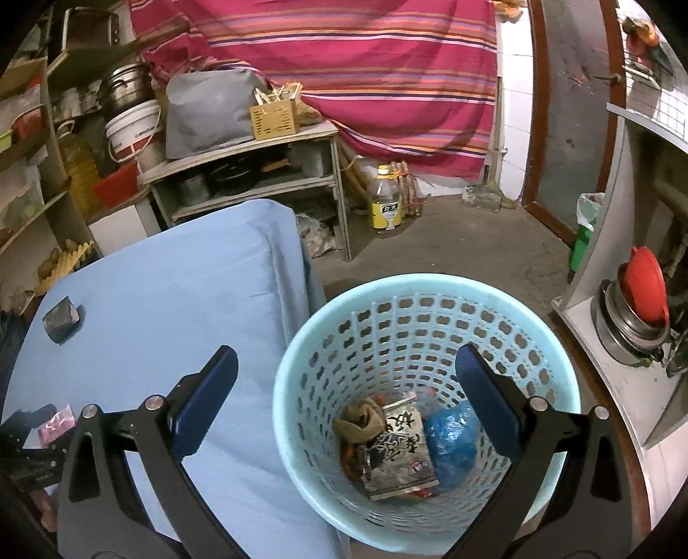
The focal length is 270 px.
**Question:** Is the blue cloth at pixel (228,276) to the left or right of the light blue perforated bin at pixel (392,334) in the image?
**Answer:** Left

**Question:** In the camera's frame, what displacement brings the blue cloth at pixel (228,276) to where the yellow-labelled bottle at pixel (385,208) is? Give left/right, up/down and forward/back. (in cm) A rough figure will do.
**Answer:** 34 cm to the right, 30 cm up, 84 cm forward

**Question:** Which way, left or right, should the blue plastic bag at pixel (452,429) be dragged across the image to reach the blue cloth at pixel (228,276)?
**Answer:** Left

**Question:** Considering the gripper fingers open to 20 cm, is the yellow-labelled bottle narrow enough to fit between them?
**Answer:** Yes

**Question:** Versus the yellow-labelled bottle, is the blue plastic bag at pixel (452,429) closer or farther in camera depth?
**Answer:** Closer

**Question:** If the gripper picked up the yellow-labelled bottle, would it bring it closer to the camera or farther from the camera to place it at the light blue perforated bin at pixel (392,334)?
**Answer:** Closer

